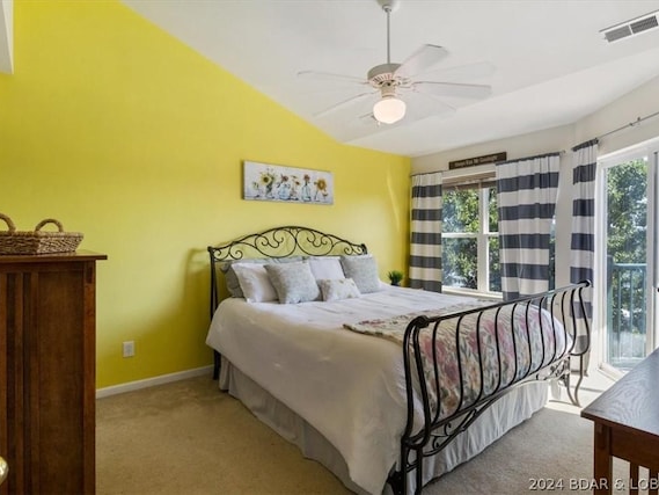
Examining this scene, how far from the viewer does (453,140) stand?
4.18 metres

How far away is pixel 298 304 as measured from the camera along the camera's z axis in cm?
301

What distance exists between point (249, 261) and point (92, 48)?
6.68 ft

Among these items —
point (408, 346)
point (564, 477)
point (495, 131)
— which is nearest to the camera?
point (408, 346)

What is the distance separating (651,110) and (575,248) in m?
1.21

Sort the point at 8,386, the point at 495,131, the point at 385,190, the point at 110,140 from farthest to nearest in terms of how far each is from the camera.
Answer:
the point at 385,190, the point at 495,131, the point at 110,140, the point at 8,386

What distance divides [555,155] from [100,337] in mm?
4319

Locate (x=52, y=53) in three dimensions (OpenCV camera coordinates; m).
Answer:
(-2.00, -1.40, 2.72)

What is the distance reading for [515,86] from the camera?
273 cm

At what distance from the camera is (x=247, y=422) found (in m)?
2.54

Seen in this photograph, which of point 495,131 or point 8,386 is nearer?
point 8,386

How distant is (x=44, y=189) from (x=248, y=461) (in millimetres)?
2339

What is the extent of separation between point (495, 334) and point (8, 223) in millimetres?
2146

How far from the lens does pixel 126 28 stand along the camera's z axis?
2.97 meters

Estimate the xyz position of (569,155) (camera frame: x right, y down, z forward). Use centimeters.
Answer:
(230, -88, 351)

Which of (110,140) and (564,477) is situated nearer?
(564,477)

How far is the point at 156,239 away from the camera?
3133 millimetres

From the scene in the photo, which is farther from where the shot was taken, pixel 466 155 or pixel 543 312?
pixel 466 155

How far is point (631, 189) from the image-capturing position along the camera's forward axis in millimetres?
3006

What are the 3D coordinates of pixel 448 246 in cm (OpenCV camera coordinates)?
(153, -1, 473)

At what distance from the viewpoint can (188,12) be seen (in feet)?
9.15

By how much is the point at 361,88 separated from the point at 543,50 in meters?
1.36

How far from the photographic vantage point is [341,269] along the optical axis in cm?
370
